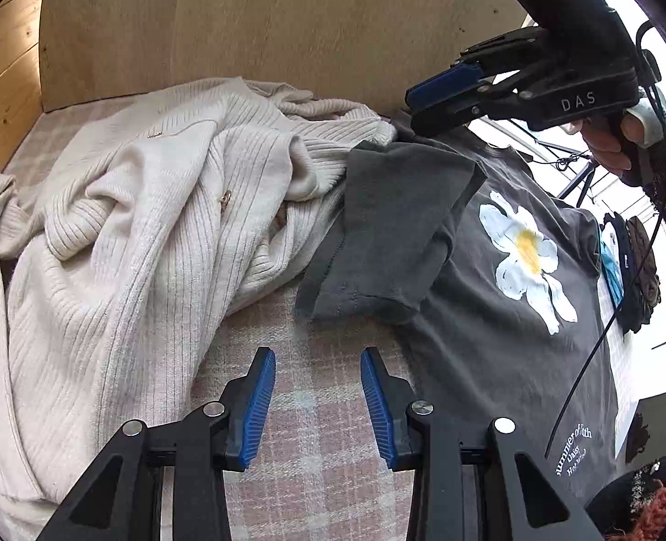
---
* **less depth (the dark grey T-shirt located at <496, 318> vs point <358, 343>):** point <358, 343>
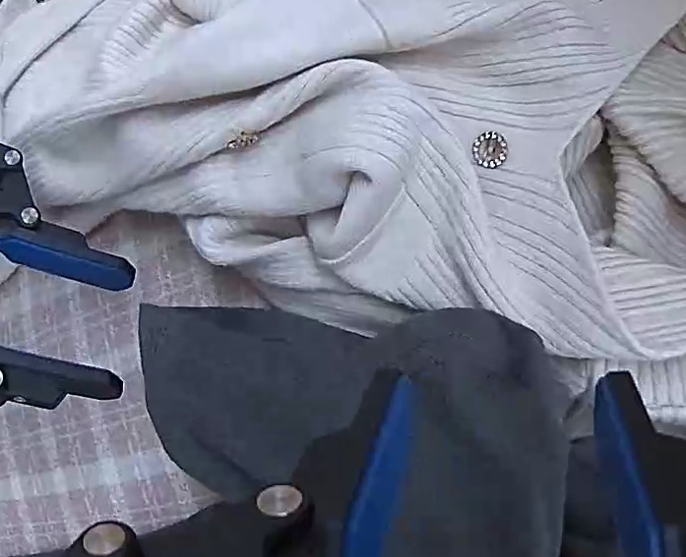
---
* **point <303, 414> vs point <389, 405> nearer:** point <389, 405>
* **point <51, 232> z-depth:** 200 millimeters
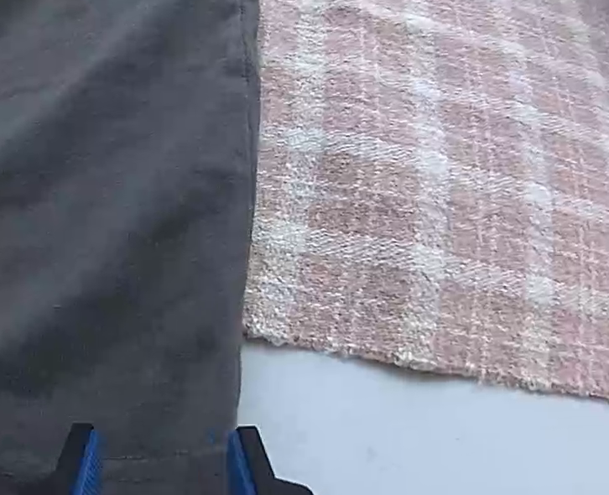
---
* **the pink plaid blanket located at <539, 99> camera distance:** 258 millimeters
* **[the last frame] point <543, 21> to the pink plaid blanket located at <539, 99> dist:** 72 millimeters
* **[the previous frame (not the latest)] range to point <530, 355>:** 133 millimeters
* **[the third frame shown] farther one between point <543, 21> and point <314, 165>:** point <543, 21>
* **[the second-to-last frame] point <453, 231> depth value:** 144 millimeters
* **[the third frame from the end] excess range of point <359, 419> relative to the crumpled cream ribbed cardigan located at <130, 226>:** 52 millimeters
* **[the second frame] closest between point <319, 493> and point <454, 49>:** point <319, 493>
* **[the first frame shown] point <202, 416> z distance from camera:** 67 millimeters
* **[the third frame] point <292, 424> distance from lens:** 189 millimeters
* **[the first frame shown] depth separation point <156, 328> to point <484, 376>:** 94 millimeters
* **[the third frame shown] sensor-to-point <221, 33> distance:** 242 millimeters
